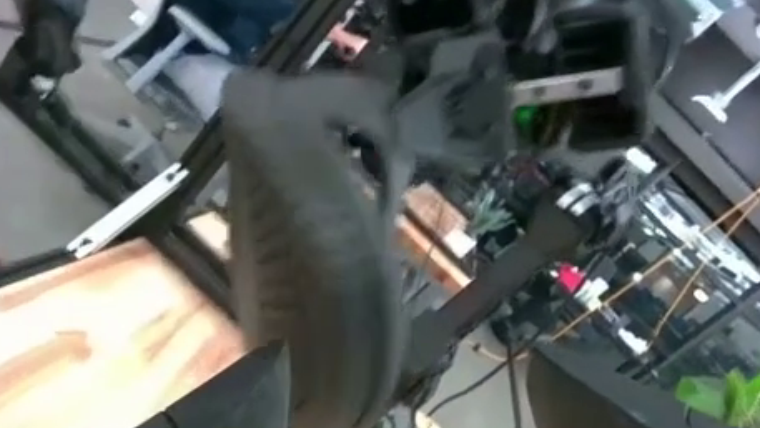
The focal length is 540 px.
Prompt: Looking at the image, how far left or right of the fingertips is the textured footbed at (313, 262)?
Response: 24 mm to the left.

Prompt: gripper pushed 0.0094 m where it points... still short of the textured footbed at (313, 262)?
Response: Yep.

